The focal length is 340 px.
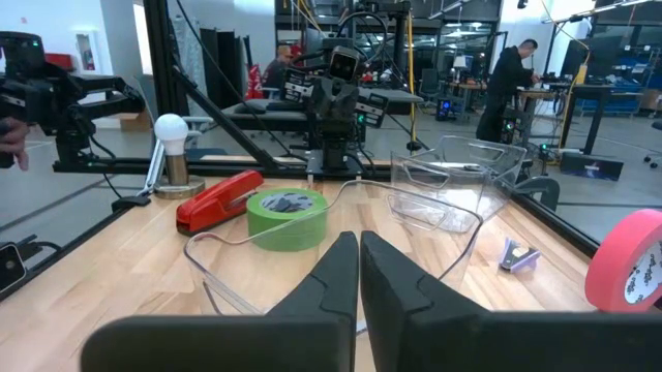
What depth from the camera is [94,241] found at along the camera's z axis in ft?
1.575

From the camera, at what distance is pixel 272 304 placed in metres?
0.366

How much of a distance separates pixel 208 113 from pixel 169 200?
20.8 cm

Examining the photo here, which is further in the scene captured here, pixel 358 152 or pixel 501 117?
pixel 501 117

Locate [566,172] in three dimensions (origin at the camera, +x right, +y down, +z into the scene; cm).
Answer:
(276.4, -18.9, 385.2)

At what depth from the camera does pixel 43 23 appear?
14.474 ft

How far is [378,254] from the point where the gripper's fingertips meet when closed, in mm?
24

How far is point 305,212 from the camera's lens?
481 mm

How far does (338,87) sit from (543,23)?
5549mm

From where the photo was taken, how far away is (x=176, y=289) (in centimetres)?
38.3

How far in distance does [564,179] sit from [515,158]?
12.156ft

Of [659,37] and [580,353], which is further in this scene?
[659,37]

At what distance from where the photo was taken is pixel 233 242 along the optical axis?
19.06 inches

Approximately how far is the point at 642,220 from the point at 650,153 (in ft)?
19.422

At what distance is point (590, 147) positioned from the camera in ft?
12.894

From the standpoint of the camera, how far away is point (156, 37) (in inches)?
25.95

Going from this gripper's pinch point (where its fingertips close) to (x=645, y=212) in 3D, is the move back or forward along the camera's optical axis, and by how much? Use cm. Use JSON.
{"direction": "forward", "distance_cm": 21.7}

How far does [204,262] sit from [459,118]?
5608 millimetres

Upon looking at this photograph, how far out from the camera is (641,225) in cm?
31.8

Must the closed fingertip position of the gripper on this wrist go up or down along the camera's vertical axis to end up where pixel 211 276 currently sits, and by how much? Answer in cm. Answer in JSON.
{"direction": "down", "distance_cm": 8.4}

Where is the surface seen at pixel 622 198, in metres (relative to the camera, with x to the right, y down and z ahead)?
(2.766, 0.099, 3.120)

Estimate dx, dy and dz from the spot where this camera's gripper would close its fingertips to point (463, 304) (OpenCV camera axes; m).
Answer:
(0.015, 0.003, -0.048)

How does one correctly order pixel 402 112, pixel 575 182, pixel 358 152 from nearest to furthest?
pixel 358 152
pixel 402 112
pixel 575 182

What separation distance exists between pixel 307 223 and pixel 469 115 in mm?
5656

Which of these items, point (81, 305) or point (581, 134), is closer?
point (81, 305)

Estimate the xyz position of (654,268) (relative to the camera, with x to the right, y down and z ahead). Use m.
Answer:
(0.347, 0.085, 0.354)

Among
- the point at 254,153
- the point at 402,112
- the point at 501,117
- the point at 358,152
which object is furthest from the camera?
the point at 501,117
